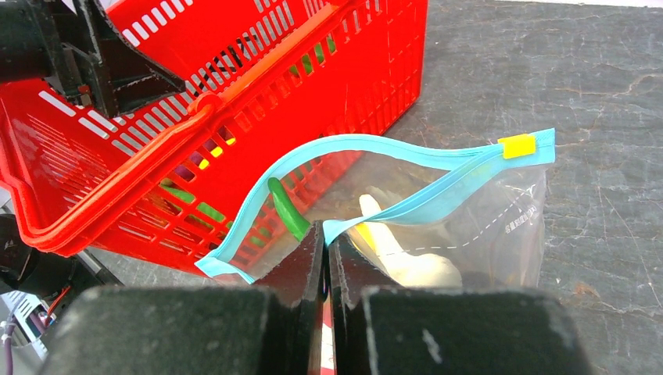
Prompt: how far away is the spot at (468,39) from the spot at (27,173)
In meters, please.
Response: 0.589 m

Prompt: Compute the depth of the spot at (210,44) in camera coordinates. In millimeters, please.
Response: 512 mm

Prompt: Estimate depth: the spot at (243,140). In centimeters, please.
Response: 28.4 cm

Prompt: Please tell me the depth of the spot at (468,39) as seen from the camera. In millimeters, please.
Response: 543 mm

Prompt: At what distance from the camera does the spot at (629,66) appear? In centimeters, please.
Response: 43.3 cm

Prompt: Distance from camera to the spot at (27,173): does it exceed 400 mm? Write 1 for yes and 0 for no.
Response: 0

